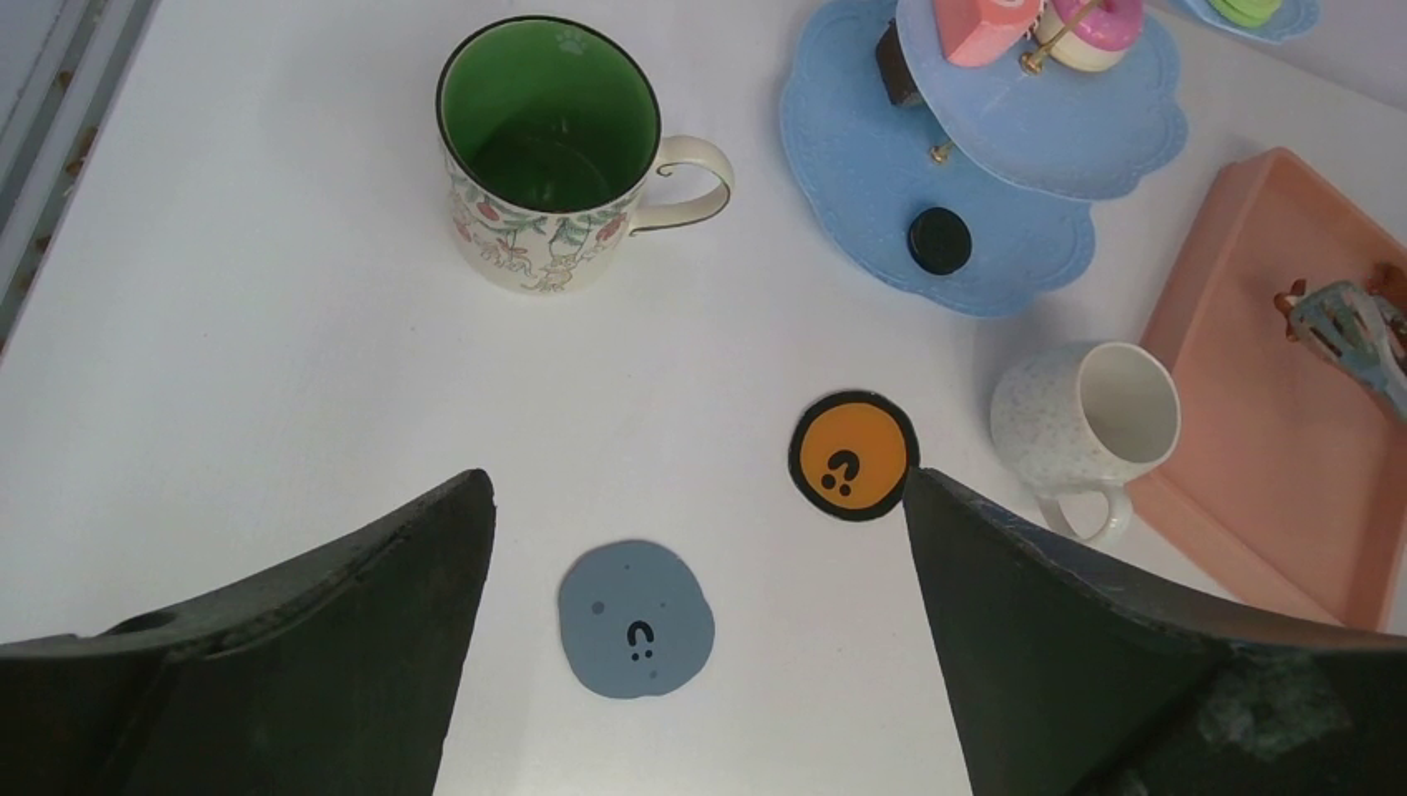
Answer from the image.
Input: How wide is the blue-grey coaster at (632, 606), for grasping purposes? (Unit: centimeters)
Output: Approximately 8.3 cm.
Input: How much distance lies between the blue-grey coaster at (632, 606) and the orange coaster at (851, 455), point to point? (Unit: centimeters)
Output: Approximately 16.4 cm.
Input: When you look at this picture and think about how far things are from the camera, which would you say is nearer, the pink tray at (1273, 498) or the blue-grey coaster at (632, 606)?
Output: The blue-grey coaster.
